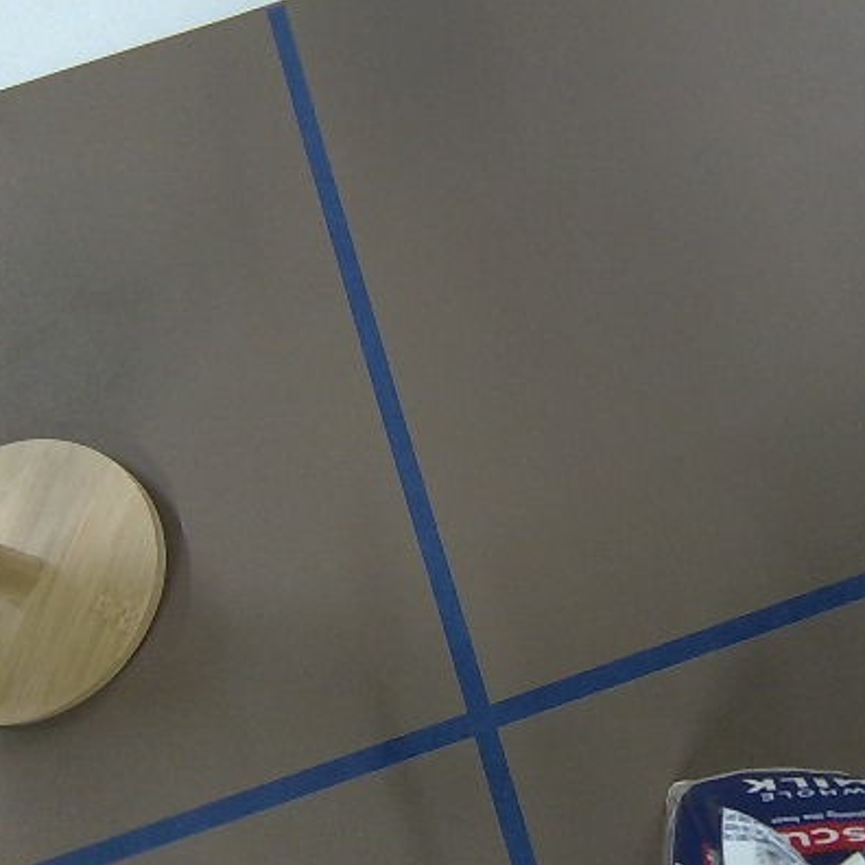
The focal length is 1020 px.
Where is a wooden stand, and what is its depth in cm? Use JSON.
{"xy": [22, 579], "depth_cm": 44.2}
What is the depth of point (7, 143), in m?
0.544
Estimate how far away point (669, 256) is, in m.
0.500
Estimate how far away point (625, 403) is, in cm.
47.7
